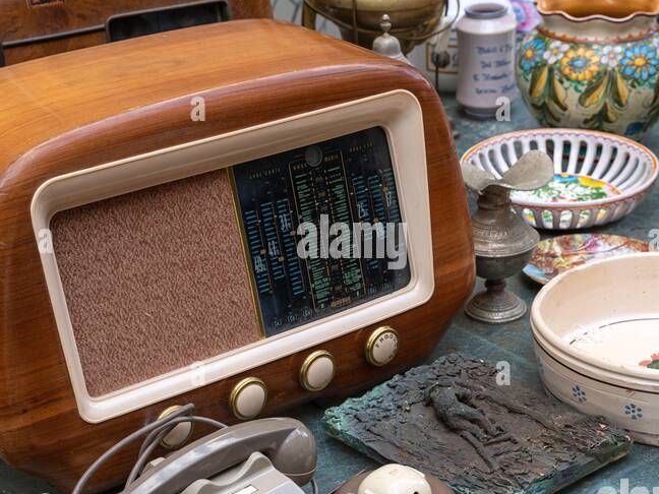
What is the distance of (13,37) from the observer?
1.49 metres

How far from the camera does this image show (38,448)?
115cm

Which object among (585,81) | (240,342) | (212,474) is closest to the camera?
(212,474)

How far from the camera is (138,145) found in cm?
115

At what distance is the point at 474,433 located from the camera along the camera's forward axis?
1275 mm

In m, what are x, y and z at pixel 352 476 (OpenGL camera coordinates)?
(0.02, -0.23, -1.26)

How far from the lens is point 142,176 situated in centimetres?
117

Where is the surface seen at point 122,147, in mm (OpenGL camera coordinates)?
(-188, 90, -1142)

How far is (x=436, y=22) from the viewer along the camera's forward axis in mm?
1916

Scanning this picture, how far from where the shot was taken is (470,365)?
1.39m

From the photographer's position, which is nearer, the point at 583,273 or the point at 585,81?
the point at 583,273

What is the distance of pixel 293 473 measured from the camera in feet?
3.70

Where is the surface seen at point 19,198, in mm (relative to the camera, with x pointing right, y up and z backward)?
(-269, 42, -1093)

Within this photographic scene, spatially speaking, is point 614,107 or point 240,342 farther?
point 614,107

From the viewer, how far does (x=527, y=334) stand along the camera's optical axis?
1518 millimetres

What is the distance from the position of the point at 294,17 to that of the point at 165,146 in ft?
6.95

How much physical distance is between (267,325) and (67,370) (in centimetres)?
23

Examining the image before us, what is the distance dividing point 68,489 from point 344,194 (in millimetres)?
408

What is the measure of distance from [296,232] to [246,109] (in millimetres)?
150

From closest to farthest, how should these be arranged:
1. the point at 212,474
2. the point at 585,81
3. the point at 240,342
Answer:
1. the point at 212,474
2. the point at 240,342
3. the point at 585,81

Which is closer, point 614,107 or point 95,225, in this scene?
point 95,225

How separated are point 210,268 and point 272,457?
0.22 meters

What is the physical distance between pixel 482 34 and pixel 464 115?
151 millimetres
